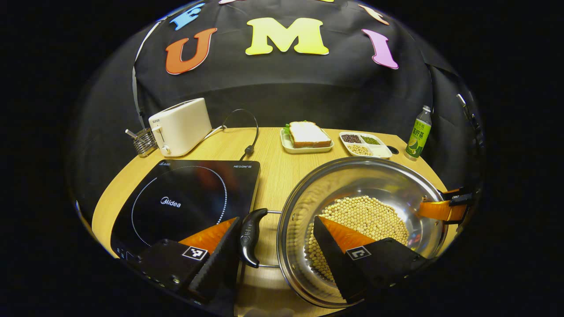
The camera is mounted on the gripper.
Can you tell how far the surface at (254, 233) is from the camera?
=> 123 mm
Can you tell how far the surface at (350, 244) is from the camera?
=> 82 mm
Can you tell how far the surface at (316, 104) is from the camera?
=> 542 mm
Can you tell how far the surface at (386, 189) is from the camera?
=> 208 mm
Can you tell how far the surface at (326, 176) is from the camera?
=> 200 mm
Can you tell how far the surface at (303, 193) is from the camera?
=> 170 mm
